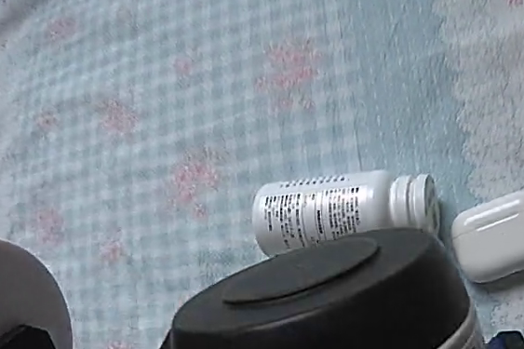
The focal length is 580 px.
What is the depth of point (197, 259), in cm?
40.0
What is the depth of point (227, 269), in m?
0.389
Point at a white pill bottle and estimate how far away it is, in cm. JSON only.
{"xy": [306, 211], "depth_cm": 33.1}
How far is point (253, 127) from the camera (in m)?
0.408
